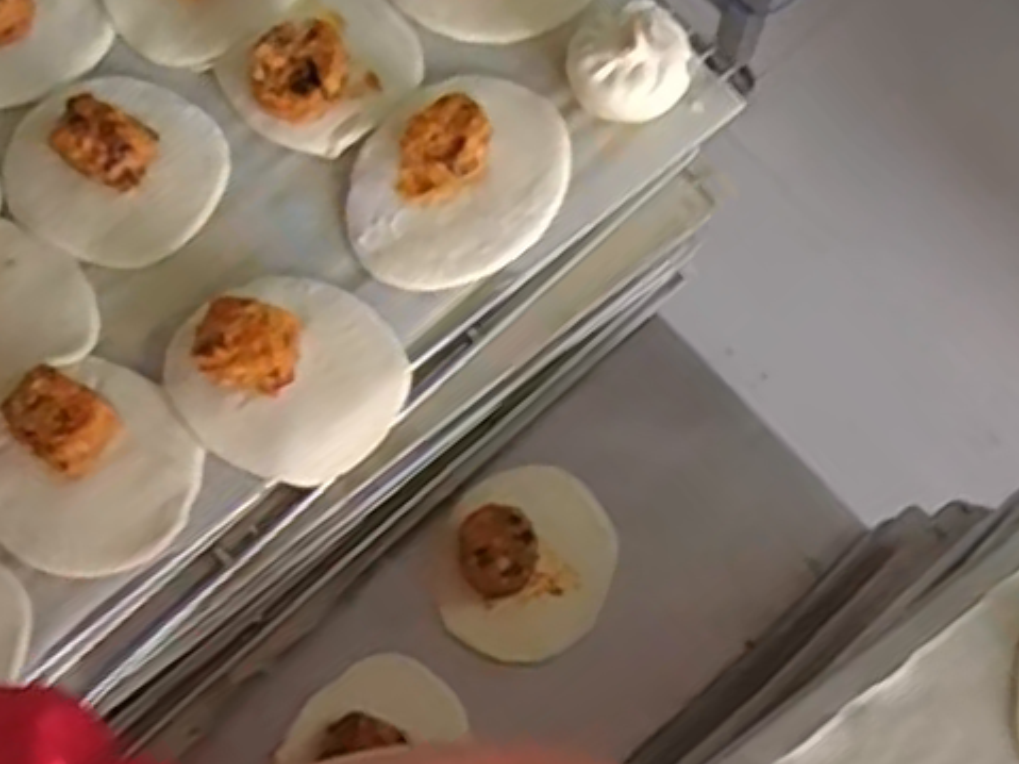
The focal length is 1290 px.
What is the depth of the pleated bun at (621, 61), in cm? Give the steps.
Edges: (564, 61), (695, 61)
Real size ≈ 5.9 cm
Apparent size = 695 - 564 = 131 px
Depth = focal length × real size / apparent size = 1290 × 5.9 / 131 = 58.1 cm
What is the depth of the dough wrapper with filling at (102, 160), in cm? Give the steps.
Edges: (1, 172), (231, 172)
Real size ≈ 10.0 cm
Apparent size = 231 - 1 = 230 px
Depth = focal length × real size / apparent size = 1290 × 10.0 / 230 = 56.1 cm
